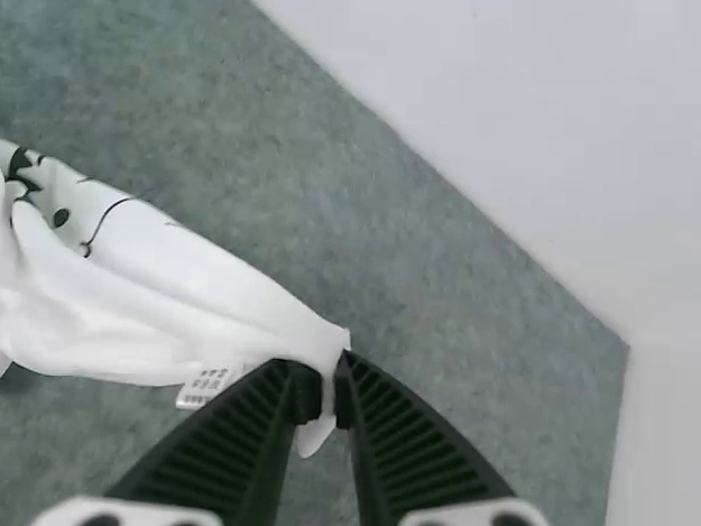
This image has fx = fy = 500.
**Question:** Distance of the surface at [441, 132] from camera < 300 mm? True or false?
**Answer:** False.

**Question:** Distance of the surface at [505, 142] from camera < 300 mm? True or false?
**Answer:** False.

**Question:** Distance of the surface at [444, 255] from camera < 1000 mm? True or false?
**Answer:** True.

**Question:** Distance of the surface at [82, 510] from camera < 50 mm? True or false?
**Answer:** False.

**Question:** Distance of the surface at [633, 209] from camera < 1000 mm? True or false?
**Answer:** True.

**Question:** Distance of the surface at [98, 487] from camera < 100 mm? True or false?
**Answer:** False.

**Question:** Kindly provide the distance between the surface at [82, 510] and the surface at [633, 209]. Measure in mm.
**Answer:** About 485 mm.

